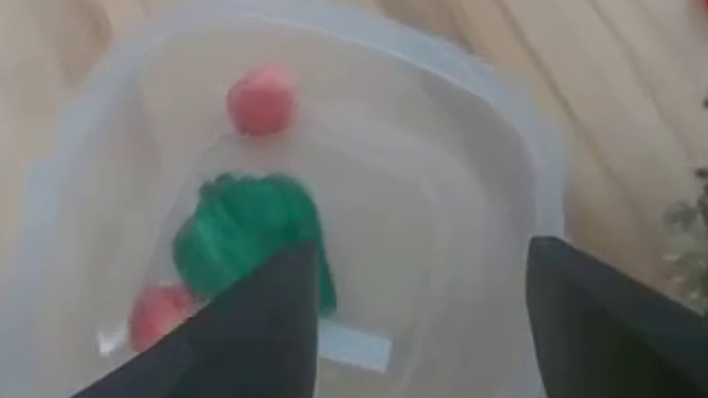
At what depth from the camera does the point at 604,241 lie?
0.287 m

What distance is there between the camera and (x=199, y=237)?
8.81 inches

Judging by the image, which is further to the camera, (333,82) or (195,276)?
(333,82)

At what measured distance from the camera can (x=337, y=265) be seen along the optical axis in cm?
27.4

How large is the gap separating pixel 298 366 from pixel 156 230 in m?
0.195

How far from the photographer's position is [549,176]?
0.958ft

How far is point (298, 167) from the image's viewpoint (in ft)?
0.927

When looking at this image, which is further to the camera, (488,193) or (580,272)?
(488,193)

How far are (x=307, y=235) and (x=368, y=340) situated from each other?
0.056 meters

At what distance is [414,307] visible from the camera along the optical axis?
272mm

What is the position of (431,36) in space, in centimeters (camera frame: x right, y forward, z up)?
(3.4, 30.5, 7.1)

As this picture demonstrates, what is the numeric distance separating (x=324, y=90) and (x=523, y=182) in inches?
3.53

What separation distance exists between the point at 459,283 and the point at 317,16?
0.116 metres

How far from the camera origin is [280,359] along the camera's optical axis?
79 millimetres

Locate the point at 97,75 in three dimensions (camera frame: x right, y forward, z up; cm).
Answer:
(-10.4, 28.6, 5.0)

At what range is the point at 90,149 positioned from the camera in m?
0.278

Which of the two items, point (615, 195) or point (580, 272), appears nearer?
point (580, 272)
